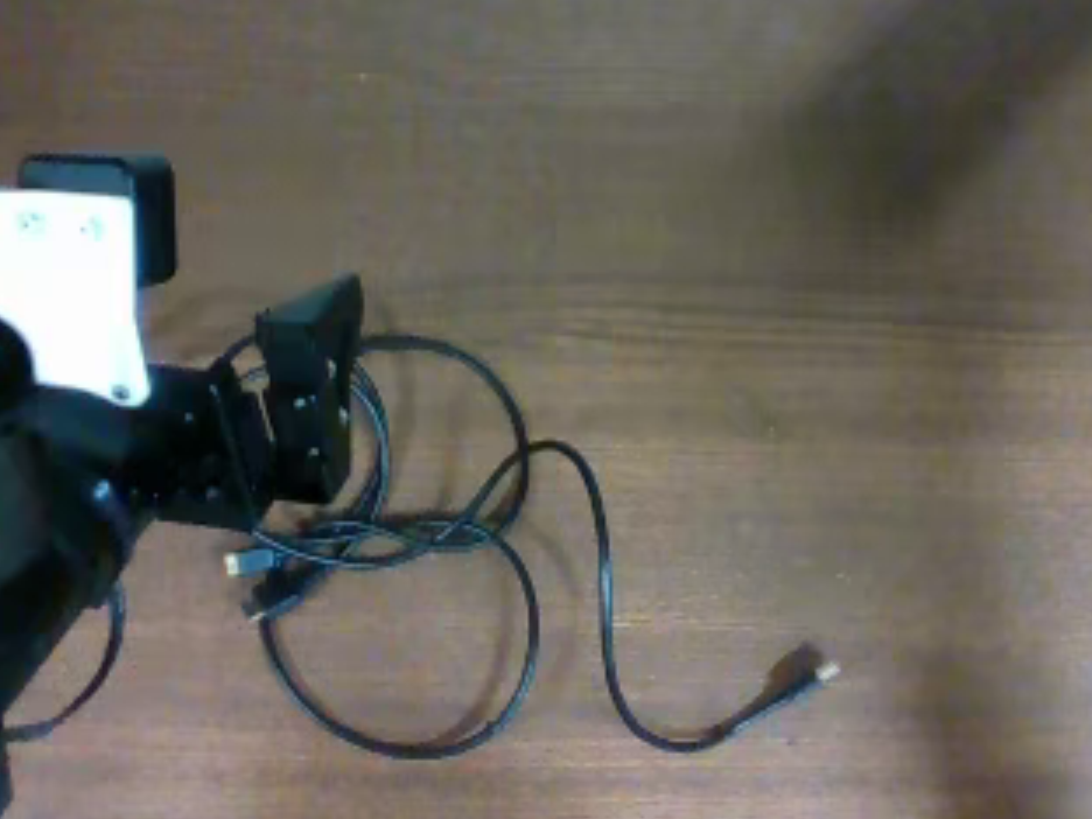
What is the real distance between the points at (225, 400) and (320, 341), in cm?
3.9
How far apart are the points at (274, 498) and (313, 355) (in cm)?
5.7
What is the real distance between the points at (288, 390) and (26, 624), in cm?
11.2
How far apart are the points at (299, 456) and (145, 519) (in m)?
0.055
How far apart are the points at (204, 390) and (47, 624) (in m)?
0.085
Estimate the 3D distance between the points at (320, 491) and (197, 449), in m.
0.046
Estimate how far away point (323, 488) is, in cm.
54.1
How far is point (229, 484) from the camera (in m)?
0.524
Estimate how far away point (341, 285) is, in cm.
57.4
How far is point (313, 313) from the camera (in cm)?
53.1
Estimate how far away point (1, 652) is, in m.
0.447
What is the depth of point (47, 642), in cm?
46.7
